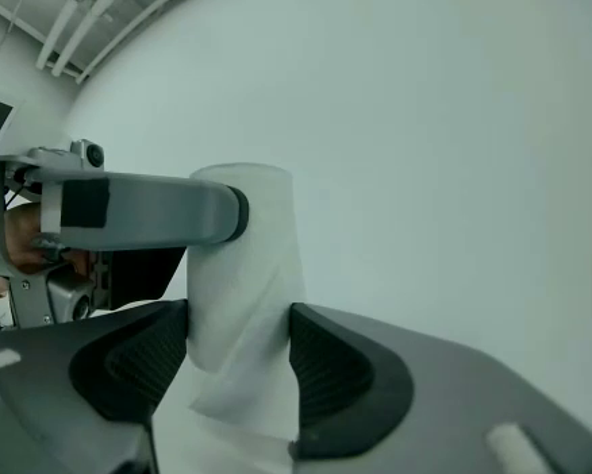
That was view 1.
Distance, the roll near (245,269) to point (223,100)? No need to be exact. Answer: about 31 cm
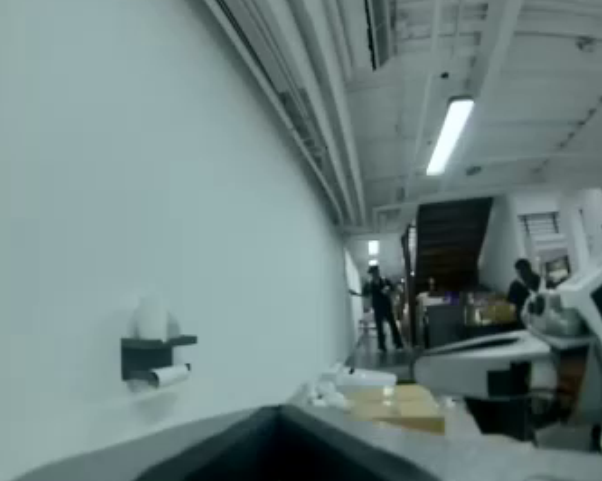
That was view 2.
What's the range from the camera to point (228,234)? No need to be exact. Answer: about 106 cm
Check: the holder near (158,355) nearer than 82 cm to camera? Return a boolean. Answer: true
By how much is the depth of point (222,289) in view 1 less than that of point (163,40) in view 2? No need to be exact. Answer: 65 cm
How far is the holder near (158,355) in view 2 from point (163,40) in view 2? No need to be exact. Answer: about 99 cm
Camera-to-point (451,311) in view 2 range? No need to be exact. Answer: about 340 cm
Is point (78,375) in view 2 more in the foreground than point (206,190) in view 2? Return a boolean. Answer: true
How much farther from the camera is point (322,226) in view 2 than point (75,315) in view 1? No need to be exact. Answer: 287 cm
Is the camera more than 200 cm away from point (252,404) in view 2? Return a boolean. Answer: false
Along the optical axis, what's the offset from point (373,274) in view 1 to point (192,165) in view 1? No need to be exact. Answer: about 8 cm
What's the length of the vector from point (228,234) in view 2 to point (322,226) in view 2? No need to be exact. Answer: about 196 cm
